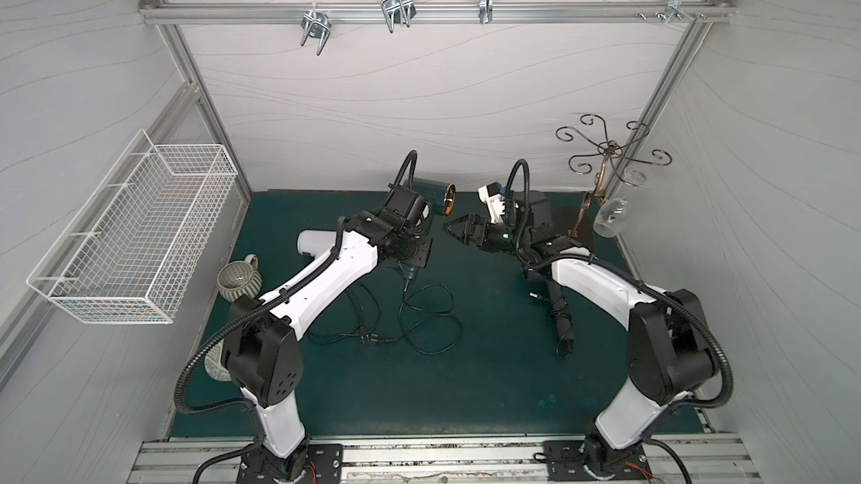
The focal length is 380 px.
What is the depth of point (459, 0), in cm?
83.0
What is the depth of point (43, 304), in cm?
54.4
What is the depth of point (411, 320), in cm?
95.7
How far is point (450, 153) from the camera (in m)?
1.156
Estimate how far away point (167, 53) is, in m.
0.876
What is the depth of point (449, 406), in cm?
82.5
